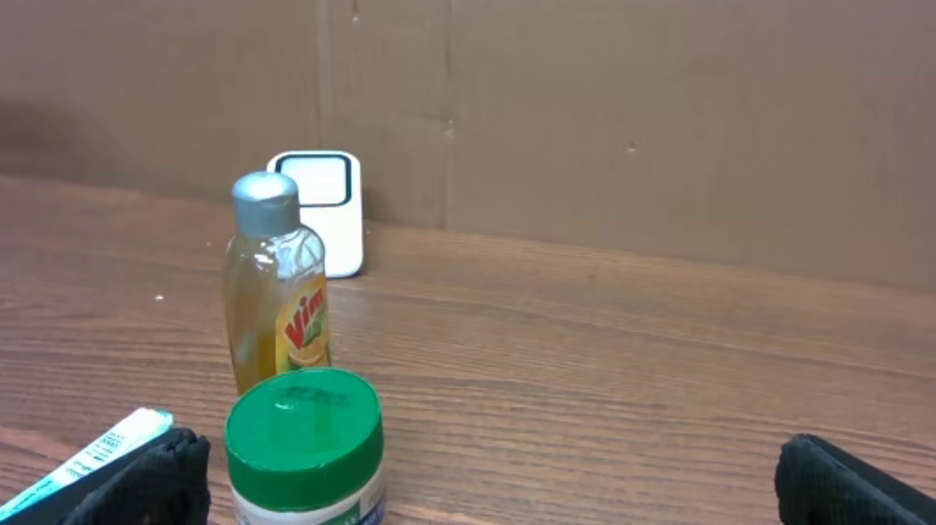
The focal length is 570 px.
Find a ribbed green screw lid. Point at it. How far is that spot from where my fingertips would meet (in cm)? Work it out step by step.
Where the fingertips would meet: at (504, 461), depth ≈ 9.5 cm
Ribbed green screw lid: at (306, 418), depth ≈ 24.6 cm
Forward = object depth − fingertip depth = 24.6 − 9.5 = 15.1 cm
Right of the fingertips ≈ -8.6 cm
Down from the fingertips ≈ 3.7 cm
Total distance = √(forward² + right² + down²) = √(15.1² + (-8.6)² + 3.7²) = 17.8 cm
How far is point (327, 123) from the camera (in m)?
0.63
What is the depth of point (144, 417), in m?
0.28
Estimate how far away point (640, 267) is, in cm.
59.2
